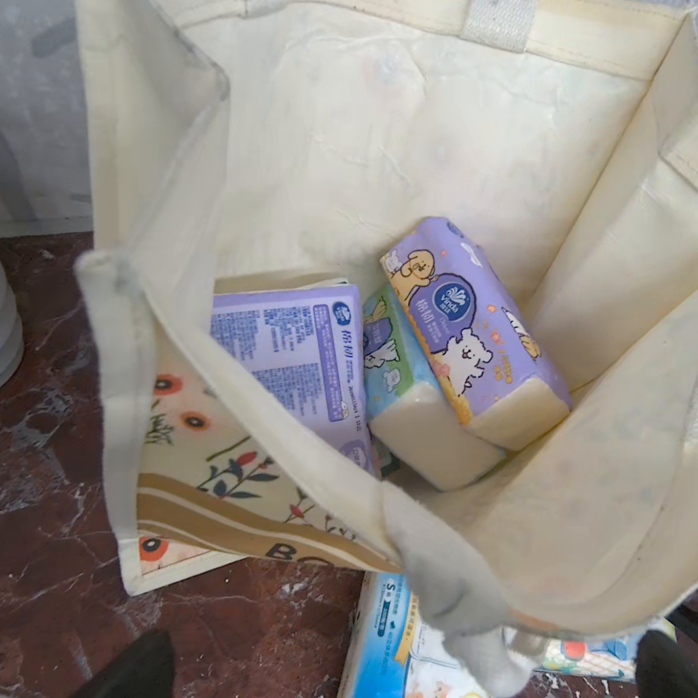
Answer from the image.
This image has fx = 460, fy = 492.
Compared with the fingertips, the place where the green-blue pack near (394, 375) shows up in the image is higher.
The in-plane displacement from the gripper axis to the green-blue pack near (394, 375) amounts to 9 mm left and 32 mm down.
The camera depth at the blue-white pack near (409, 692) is 268 mm.
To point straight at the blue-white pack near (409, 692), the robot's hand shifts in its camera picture down.
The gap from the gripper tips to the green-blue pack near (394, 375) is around 208 mm.
